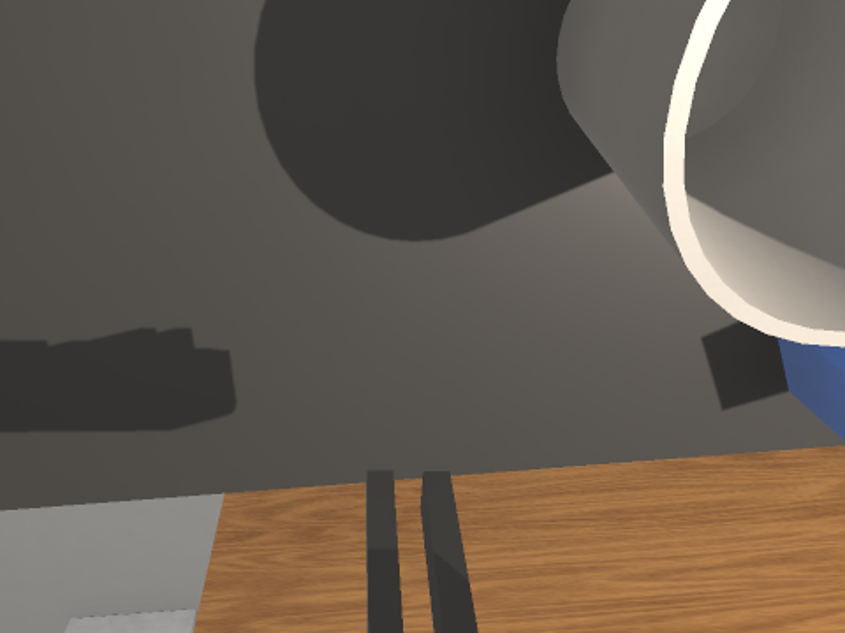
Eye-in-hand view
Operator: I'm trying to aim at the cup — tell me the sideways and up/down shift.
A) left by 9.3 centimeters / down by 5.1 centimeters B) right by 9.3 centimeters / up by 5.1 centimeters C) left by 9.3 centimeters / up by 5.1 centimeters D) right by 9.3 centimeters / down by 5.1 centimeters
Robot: B) right by 9.3 centimeters / up by 5.1 centimeters
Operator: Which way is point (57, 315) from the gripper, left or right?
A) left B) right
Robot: A) left
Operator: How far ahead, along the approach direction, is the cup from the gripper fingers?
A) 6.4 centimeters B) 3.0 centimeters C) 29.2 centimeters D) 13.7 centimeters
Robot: A) 6.4 centimeters
